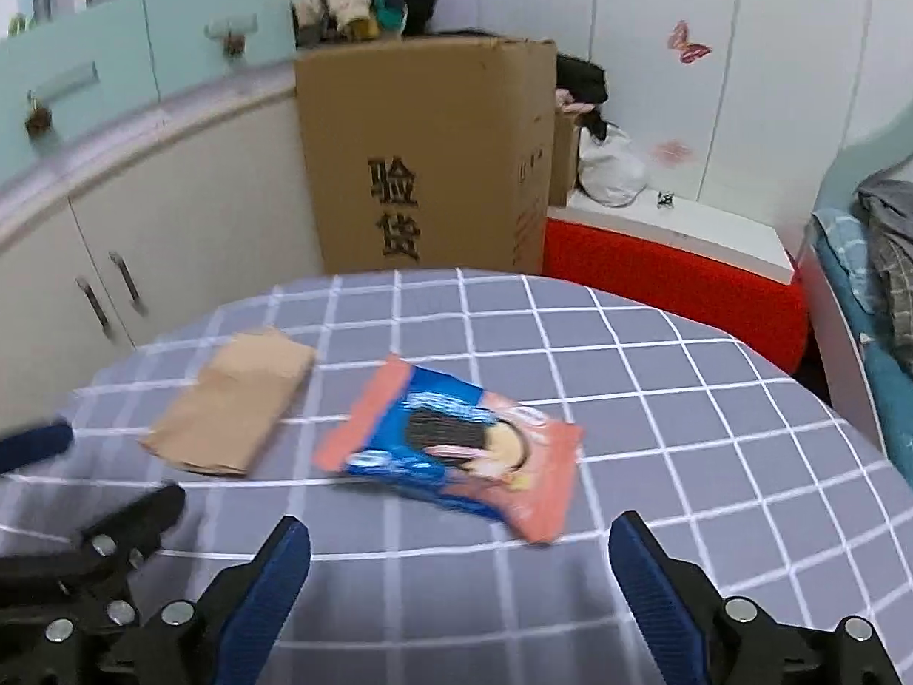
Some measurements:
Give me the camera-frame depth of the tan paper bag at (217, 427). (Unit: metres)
Roughly 0.184m.

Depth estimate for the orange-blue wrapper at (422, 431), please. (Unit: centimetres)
Around 17.1cm.

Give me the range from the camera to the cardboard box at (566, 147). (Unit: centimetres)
Roughly 99.7cm from the viewpoint.

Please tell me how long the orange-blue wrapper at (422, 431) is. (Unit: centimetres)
Estimated 9.2cm.

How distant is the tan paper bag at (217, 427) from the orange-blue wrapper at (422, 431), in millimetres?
About 96mm.

